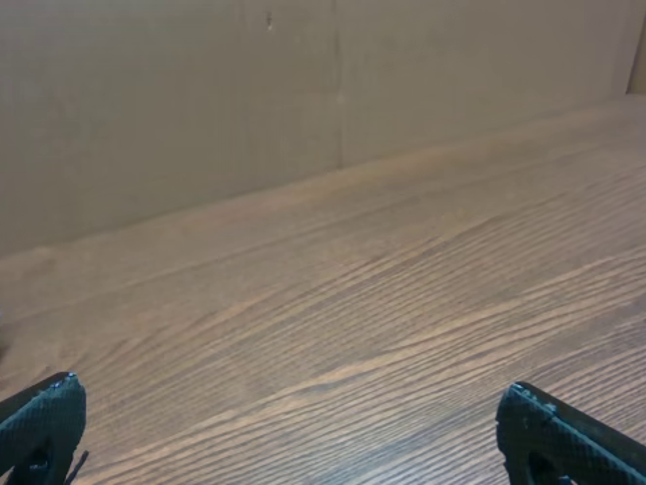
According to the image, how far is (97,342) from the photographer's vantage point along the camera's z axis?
37.4 cm

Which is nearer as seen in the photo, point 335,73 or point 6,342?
point 6,342

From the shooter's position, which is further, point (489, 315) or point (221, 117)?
point (221, 117)

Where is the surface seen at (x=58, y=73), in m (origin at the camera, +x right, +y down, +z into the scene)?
(-0.295, -0.189, 0.467)

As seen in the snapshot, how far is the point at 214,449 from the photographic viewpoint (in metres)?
0.278

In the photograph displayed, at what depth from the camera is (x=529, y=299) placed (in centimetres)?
38.8

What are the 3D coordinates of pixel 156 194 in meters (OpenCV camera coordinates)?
(-0.225, -0.065, 0.577)

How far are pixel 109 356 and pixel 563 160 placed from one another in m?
0.642

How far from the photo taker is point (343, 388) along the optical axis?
0.316 meters

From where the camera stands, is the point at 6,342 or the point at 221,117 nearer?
the point at 6,342

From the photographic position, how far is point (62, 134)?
494 millimetres

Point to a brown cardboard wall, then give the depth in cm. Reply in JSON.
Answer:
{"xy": [199, 109], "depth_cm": 55.7}

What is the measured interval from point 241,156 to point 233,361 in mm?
344

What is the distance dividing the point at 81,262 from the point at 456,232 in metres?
0.437

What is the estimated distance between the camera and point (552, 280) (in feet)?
1.347

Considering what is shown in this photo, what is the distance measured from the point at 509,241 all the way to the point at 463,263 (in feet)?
0.221

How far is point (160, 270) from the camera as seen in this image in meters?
0.472

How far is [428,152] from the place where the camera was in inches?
28.61
